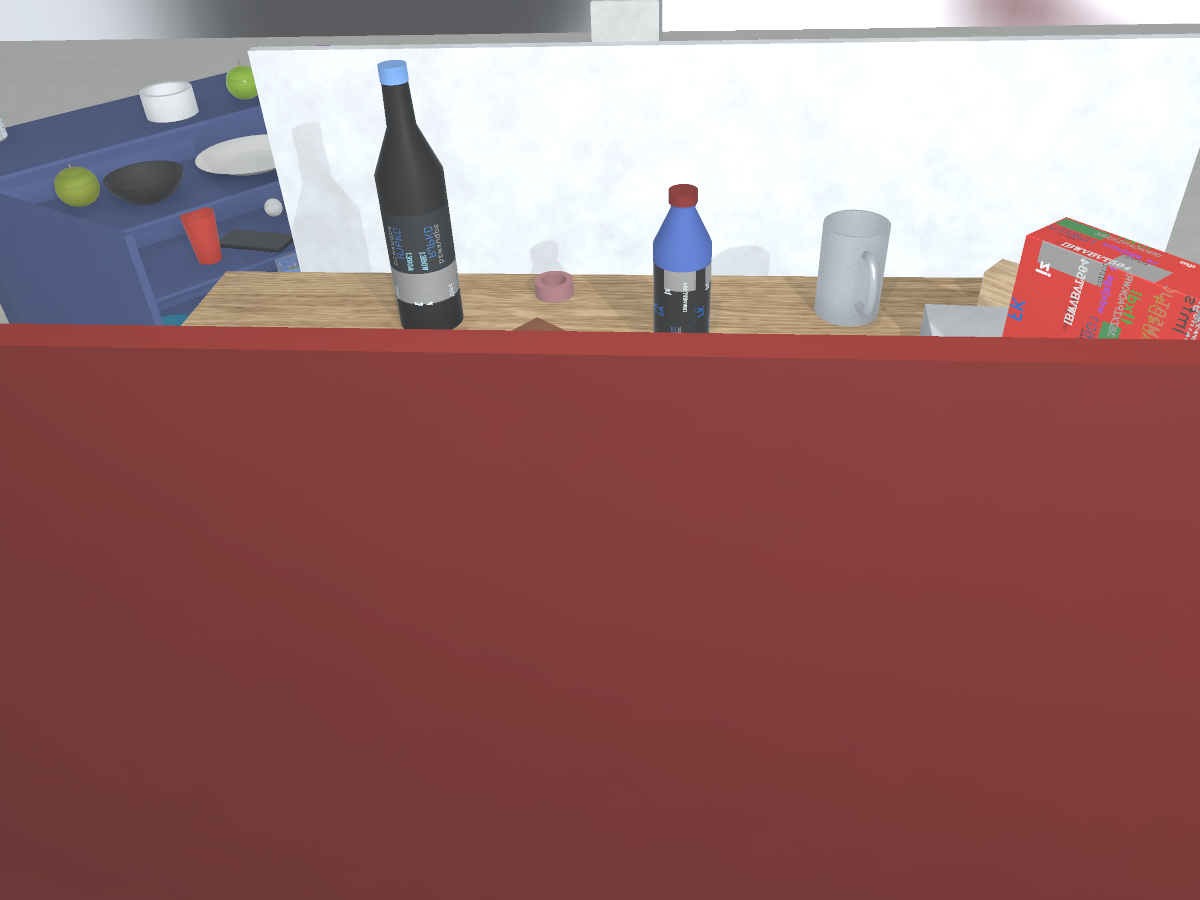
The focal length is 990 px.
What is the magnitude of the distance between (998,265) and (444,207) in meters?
0.65

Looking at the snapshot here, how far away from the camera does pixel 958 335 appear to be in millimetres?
1054

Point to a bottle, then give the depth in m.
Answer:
(682, 267), 1.032 m

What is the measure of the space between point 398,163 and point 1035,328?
66.2 centimetres

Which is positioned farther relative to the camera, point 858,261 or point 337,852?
point 858,261

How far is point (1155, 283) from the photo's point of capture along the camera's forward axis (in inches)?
31.64

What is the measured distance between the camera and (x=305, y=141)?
1.48 meters

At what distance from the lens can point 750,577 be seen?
50.5 centimetres

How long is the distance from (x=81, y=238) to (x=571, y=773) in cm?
133.4

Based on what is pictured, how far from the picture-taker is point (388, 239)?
3.678 feet

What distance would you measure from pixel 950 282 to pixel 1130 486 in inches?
33.01

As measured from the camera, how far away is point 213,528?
0.52 m

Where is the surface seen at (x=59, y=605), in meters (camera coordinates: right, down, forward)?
(-0.309, 0.089, 0.568)

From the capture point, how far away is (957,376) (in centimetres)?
42.3

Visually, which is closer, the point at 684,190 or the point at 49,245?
the point at 684,190

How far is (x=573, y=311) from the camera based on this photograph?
1.21 m

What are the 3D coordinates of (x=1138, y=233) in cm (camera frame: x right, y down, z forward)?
(78.4, -31.5, 144.8)
